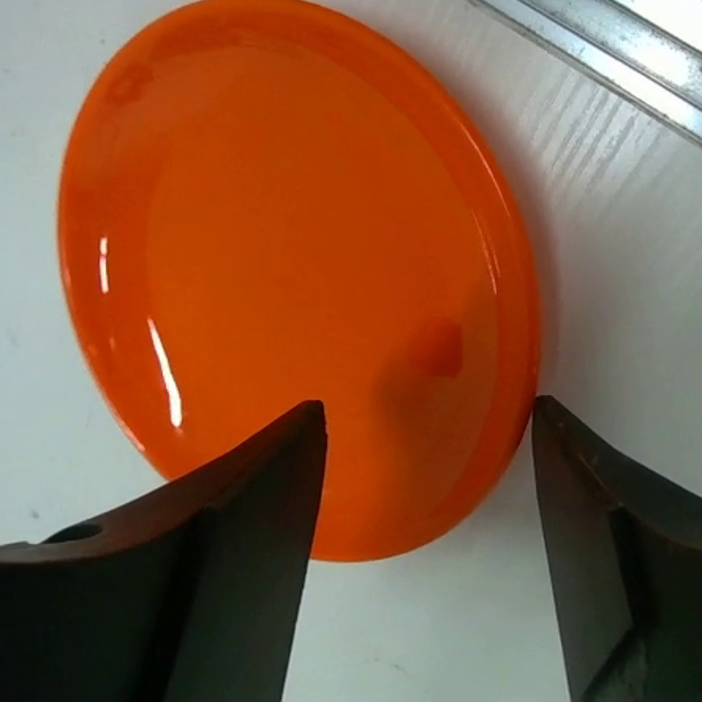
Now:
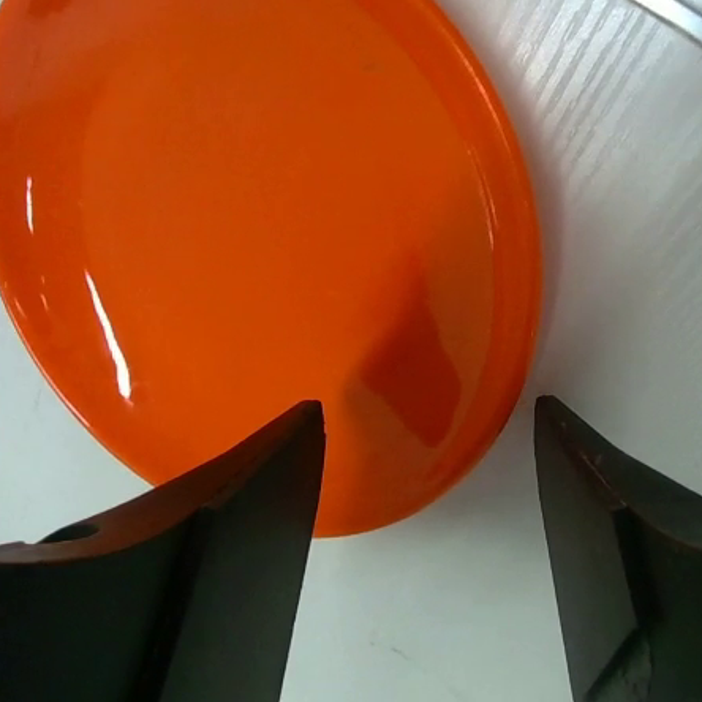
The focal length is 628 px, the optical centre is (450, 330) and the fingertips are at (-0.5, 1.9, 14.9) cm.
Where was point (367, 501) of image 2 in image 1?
[384, 530]
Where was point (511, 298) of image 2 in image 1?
[510, 339]
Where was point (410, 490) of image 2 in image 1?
[421, 519]
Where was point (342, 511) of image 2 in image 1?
[359, 538]
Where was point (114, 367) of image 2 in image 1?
[168, 398]
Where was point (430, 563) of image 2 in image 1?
[442, 590]
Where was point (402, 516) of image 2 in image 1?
[417, 544]
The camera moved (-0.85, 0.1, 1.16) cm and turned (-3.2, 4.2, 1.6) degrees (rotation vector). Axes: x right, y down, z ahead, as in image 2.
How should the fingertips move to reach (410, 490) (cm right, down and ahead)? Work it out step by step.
Same point in image 1: (421, 519)
Lens distortion: small
Corrected for the turn = (421, 519) rotated by (3.2, -4.2, -1.6) degrees = (380, 484)
Shift in x = 380 - 410 = -30 px
Pixels from centre = 380 - 450 = -70 px
Depth = (focal length × move right - pixels from centre × move ahead) / shift = (628 × (-0.85) - (-70) × 1.16) / (-30) = (-533.8 - (-81.2)) / (-30) = -452.6 / (-30) = 15.1 cm
Right of the camera = (x - centre x) × depth / focal length = (410 - 450) × 15.1 / 628 = -1.0 cm
Down from the camera = (y - centre y) × depth / focal length = (490 - 330) × 15.1 / 628 = 3.8 cm
From the fingertips = (right, down, depth) - fingertips = (-1.0, 3.8, 15.1) - (-0.5, 1.9, 14.9) = (-0.5, 1.9, 0.2) cm
Would closing now pinch that exact spot? maybe
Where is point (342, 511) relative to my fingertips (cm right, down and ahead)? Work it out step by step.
Same point in image 1: (359, 538)
Lens distortion: small
Corrected for the turn = (359, 538) rotated by (3.2, -4.2, -1.6) degrees = (319, 505)
Shift in x = 319 - 342 = -23 px
Pixels from centre = 319 - 450 = -131 px
Depth = (focal length × move right - pixels from centre × move ahead) / shift = (628 × (-0.85) - (-131) × 1.16) / (-23) = (-533.8 - (-151.96)) / (-23) = -381.84 / (-23) = 16.6 cm
Right of the camera = (x - centre x) × depth / focal length = (342 - 450) × 16.6 / 628 = -2.9 cm
Down from the camera = (y - centre y) × depth / focal length = (511 - 330) × 16.6 / 628 = 4.8 cm
From the fingertips = (right, down, depth) - fingertips = (-2.9, 4.8, 16.6) - (-0.5, 1.9, 14.9) = (-2.4, 2.9, 1.7) cm
Would closing now pinch that exact spot? no
